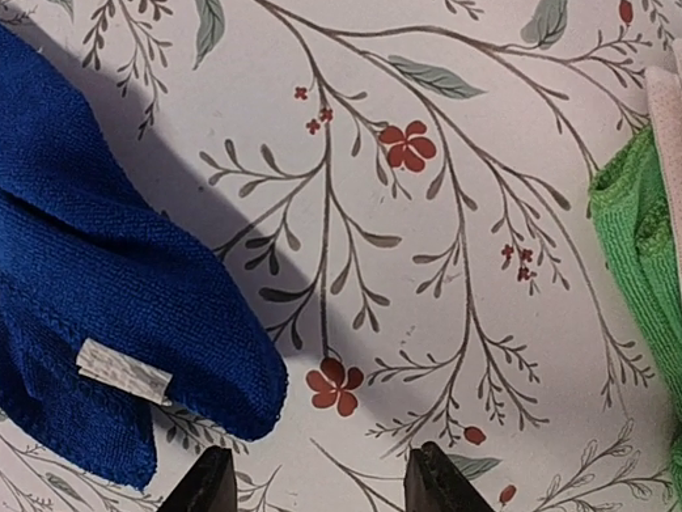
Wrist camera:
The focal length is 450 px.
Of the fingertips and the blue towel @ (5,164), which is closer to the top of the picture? The blue towel @ (5,164) is closer to the top edge than the fingertips.
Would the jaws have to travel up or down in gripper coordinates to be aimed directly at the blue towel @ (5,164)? Move the gripper up.
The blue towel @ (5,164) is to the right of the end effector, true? No.
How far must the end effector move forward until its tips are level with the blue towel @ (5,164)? 3.8 centimetres or so.
